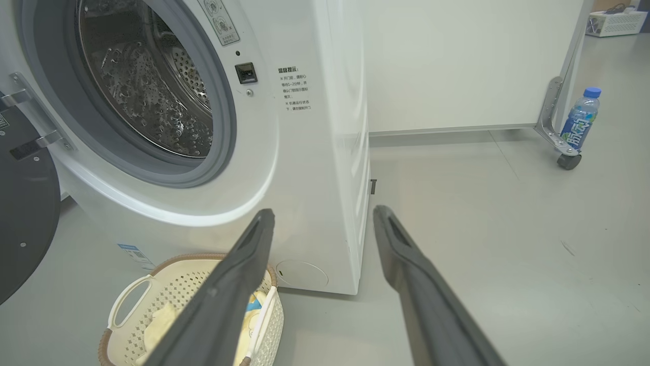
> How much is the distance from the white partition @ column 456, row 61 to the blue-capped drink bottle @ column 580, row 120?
Best guess: 0.415 meters.
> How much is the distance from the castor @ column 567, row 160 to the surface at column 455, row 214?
Best guess: 0.405 meters.
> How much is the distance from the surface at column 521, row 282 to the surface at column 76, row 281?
Best guess: 1.134 meters.
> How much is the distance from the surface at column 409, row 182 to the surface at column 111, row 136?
Best guess: 0.753 meters.
